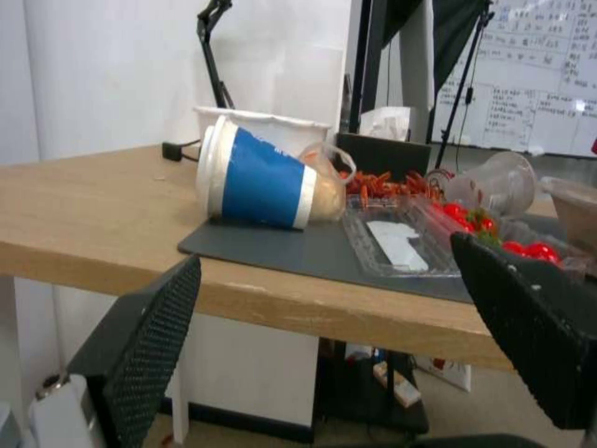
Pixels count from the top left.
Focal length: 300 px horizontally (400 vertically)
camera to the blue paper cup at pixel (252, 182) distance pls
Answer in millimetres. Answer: 316 millimetres
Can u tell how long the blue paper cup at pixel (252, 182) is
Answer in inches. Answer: 4.9 inches
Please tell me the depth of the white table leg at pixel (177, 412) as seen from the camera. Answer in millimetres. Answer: 968 millimetres
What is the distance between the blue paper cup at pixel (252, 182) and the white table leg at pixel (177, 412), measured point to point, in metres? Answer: 0.876 metres
